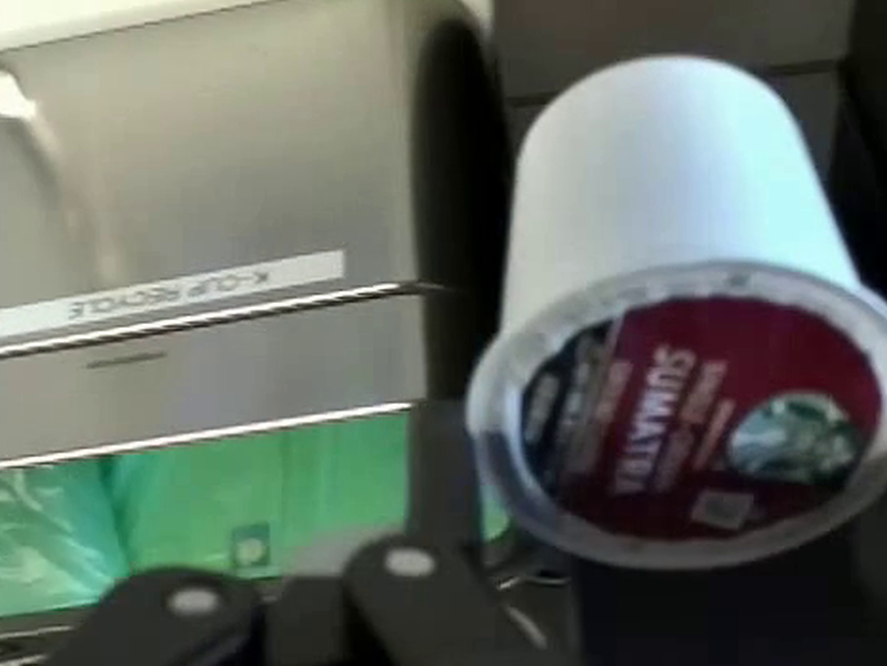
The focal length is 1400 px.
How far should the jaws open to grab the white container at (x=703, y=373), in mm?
Roughly 45 mm.
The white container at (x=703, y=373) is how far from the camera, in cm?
That's 15 cm.
